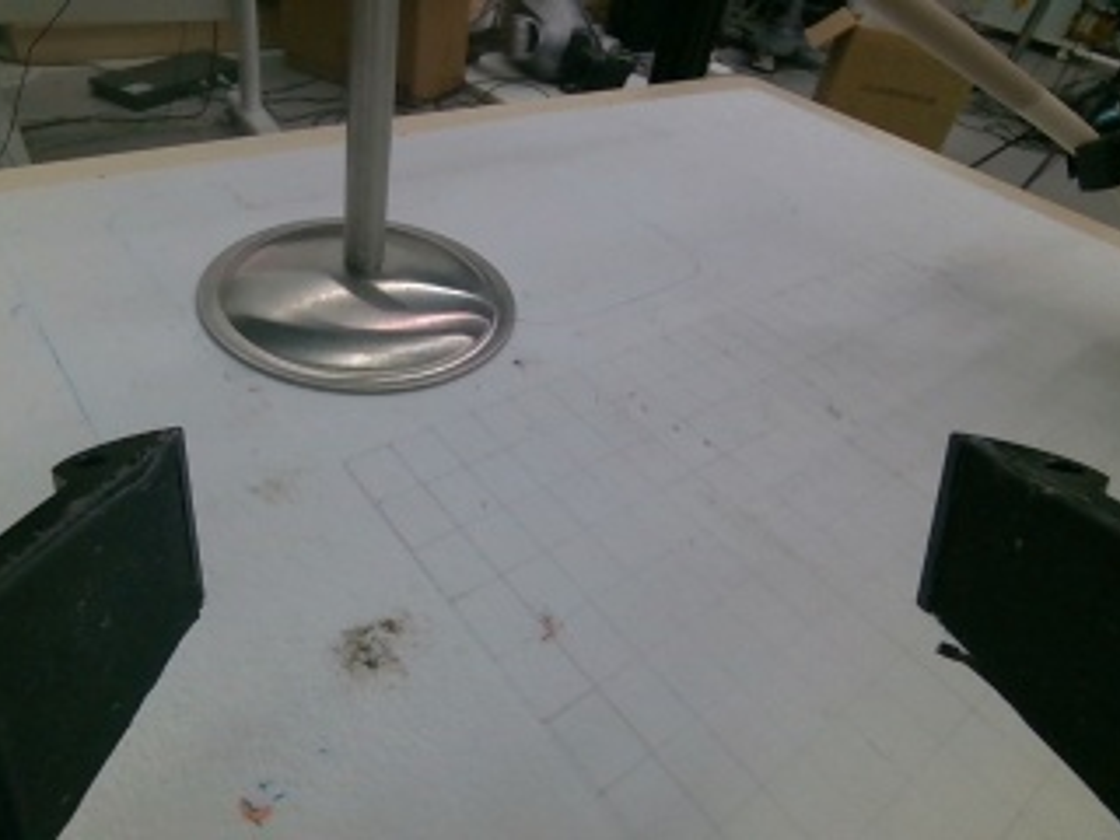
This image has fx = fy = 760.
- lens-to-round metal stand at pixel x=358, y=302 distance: 0.358 meters
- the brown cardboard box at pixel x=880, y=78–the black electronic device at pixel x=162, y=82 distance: 2.017 meters
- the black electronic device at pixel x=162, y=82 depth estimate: 2.053 meters
